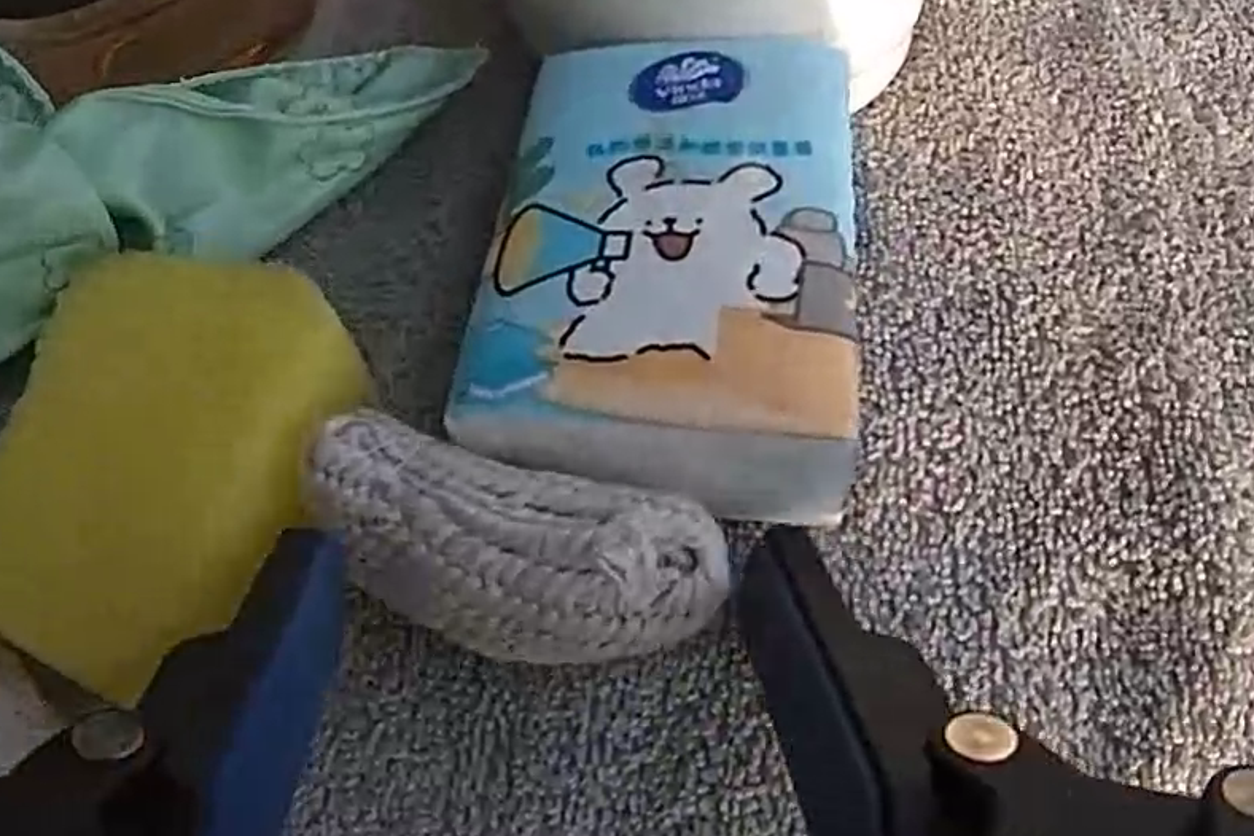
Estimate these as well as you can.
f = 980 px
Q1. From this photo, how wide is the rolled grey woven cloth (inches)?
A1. about 0.9 inches

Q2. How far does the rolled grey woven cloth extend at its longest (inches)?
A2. about 2.1 inches

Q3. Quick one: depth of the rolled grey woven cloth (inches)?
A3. about 4.3 inches

